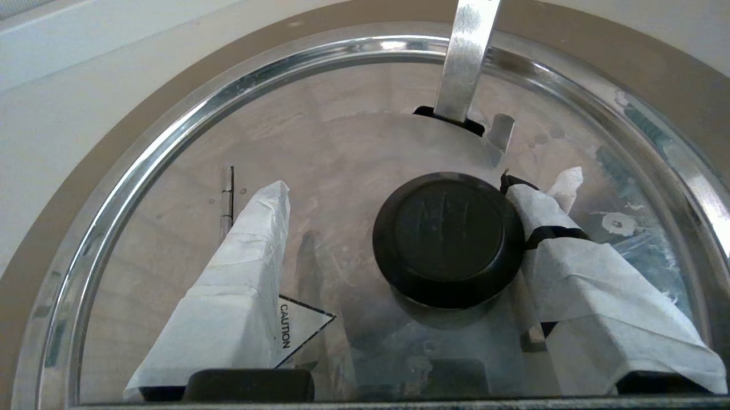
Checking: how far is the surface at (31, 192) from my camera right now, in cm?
Close to 18.1 cm.
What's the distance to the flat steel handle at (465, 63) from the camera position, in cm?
The flat steel handle at (465, 63) sits about 14.0 cm away.
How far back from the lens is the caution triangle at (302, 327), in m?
The depth is 0.123 m.
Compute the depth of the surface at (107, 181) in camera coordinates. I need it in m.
About 0.162 m from the camera.
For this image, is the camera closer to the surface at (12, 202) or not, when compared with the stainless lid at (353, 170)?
nope
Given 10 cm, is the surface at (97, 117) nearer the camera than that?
nope
